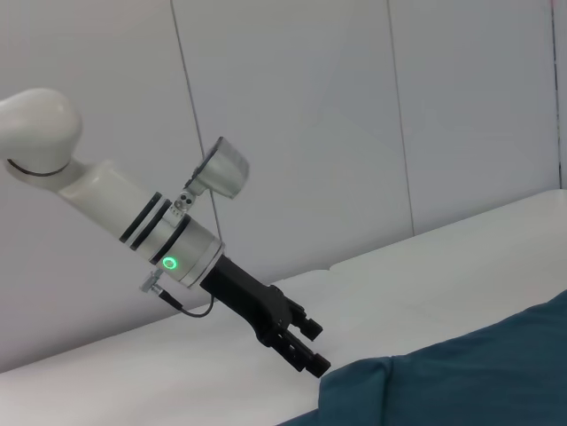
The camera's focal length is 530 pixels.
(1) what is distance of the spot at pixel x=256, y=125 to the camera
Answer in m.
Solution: Around 0.846 m.
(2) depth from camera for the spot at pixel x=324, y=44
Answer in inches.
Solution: That's 33.8 in.
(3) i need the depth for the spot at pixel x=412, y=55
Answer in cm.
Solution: That's 92.7 cm.
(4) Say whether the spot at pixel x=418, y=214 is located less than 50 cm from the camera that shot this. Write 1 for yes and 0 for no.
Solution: 0
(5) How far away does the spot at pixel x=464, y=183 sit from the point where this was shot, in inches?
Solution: It's about 41.3 in away.
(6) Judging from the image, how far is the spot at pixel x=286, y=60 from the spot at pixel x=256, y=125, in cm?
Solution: I'd say 11.0 cm.
